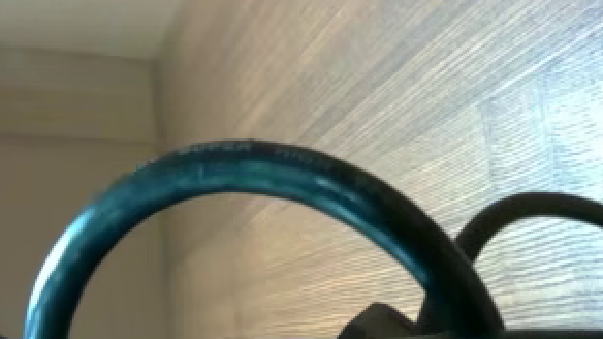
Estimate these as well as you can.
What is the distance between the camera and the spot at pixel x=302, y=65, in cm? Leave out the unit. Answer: 49
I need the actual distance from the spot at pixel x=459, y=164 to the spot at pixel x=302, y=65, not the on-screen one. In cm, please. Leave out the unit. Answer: 20
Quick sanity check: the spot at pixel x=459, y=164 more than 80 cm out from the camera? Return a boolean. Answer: false
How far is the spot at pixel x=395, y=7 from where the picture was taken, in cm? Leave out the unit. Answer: 38
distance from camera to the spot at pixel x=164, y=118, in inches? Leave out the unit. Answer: 34
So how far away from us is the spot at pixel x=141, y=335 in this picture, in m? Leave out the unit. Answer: 0.82
